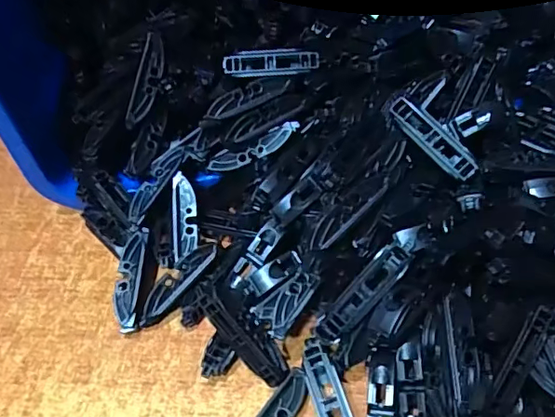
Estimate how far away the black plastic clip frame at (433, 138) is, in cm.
35.8
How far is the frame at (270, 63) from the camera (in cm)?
40.9
